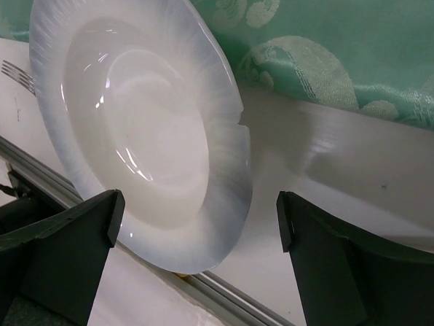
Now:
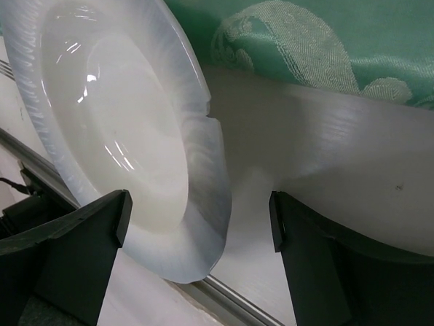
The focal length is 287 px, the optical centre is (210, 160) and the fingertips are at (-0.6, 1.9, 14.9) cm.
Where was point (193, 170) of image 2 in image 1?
[217, 169]
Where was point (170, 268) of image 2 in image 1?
[178, 260]
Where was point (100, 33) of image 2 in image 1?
[127, 47]
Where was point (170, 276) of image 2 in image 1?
[178, 268]
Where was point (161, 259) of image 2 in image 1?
[169, 252]
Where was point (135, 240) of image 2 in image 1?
[141, 236]
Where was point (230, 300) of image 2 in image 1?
[224, 297]
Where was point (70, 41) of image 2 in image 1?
[96, 52]
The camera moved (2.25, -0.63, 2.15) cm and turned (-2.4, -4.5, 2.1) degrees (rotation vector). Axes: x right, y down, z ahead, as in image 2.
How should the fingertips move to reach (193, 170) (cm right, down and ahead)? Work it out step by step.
Match in image 1: (217, 169)
Lens distortion: small
Without the rotation = (217, 169) rotated by (2.4, 4.5, -2.1) degrees = (240, 156)
Shift in x = 240 - 193 = 47 px
Pixels from centre = 240 - 210 = 30 px
Depth = (focal length * move right - pixels from centre * move ahead) / shift = (287 * 2.25 - 30 * 2.15) / 47 = (645.75 - 64.5) / 47 = 581.25 / 47 = 12.4 cm
Right of the camera = (x - centre x) * depth / focal length = (193 - 210) * 12.4 / 287 = -0.7 cm
Down from the camera = (y - centre y) * depth / focal length = (170 - 160) * 12.4 / 287 = 0.4 cm
Offset = (right, down, depth) - fingertips = (-0.7, 0.4, 12.4) - (-0.6, 1.9, 14.9) = (-0.1, -1.5, -2.5) cm
Between the fingers? no
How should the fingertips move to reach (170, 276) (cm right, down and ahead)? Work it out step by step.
Match in image 1: (178, 268)
Lens distortion: small
Without the rotation = (178, 268) rotated by (2.4, 4.5, -2.1) degrees = (205, 255)
Shift in x = 205 - 170 = 35 px
Pixels from centre = 205 - 210 = -5 px
Depth = (focal length * move right - pixels from centre * move ahead) / shift = (287 * 2.25 - (-5) * 2.15) / 35 = (645.75 - (-10.75)) / 35 = 656.5 / 35 = 18.8 cm
Right of the camera = (x - centre x) * depth / focal length = (170 - 210) * 18.8 / 287 = -2.6 cm
Down from the camera = (y - centre y) * depth / focal length = (276 - 160) * 18.8 / 287 = 7.6 cm
Offset = (right, down, depth) - fingertips = (-2.6, 7.6, 18.8) - (-0.6, 1.9, 14.9) = (-2.0, 5.7, 3.9) cm
Between the fingers? no
